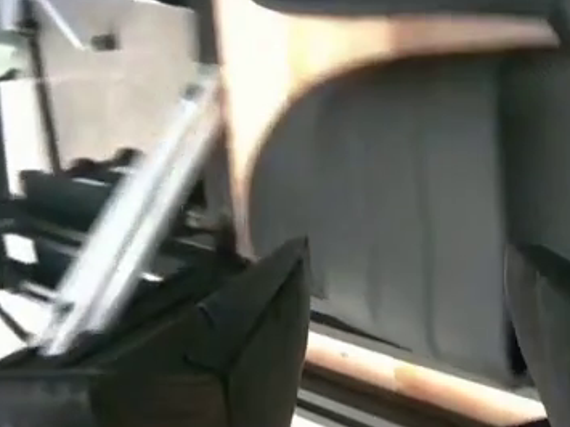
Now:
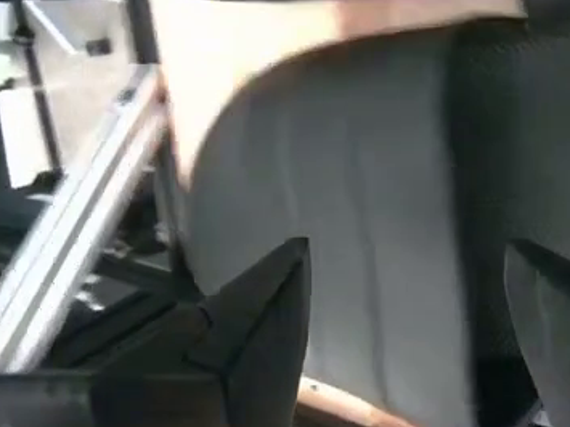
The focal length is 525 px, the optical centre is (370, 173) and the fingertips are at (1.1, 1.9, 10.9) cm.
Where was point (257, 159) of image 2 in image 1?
[328, 152]
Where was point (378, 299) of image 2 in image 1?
[432, 275]
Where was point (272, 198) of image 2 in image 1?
[339, 185]
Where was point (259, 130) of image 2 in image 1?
[331, 128]
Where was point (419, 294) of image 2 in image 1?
[468, 267]
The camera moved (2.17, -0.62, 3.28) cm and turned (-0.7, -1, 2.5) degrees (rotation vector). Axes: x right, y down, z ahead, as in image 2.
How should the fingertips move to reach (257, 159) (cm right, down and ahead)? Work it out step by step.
Same point in image 1: (328, 152)
Lens distortion: small
Corrected for the turn = (328, 152) rotated by (0.7, 1, -2.5) degrees = (336, 147)
Shift in x = 336 - 257 = 79 px
Pixels from centre = 336 - 370 = -34 px
Depth = (focal length * move right - pixels from centre * move ahead) / shift = (525 * 2.17 - (-34) * 3.28) / 79 = (1139.25 - (-111.52)) / 79 = 1250.77 / 79 = 15.8 cm
Right of the camera = (x - centre x) * depth / focal length = (257 - 370) * 15.8 / 525 = -3.4 cm
Down from the camera = (y - centre y) * depth / focal length = (159 - 173) * 15.8 / 525 = -0.4 cm
From the fingertips = (right, down, depth) - fingertips = (-3.4, -0.4, 15.8) - (1.1, 1.9, 10.9) = (-4.5, -2.3, 4.9) cm
Between the fingers? no
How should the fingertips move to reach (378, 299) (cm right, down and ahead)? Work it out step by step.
Same point in image 1: (432, 275)
Lens distortion: small
Corrected for the turn = (432, 275) rotated by (0.7, 1, -2.5) degrees = (445, 266)
Shift in x = 445 - 378 = 67 px
Pixels from centre = 445 - 370 = 75 px
Depth = (focal length * move right - pixels from centre * move ahead) / shift = (525 * 2.17 - 75 * 3.28) / 67 = (1139.25 - 246) / 67 = 893.25 / 67 = 13.3 cm
Right of the camera = (x - centre x) * depth / focal length = (378 - 370) * 13.3 / 525 = 0.2 cm
Down from the camera = (y - centre y) * depth / focal length = (299 - 173) * 13.3 / 525 = 3.2 cm
From the fingertips = (right, down, depth) - fingertips = (0.2, 3.2, 13.3) - (1.1, 1.9, 10.9) = (-0.9, 1.3, 2.4) cm
Between the fingers? no
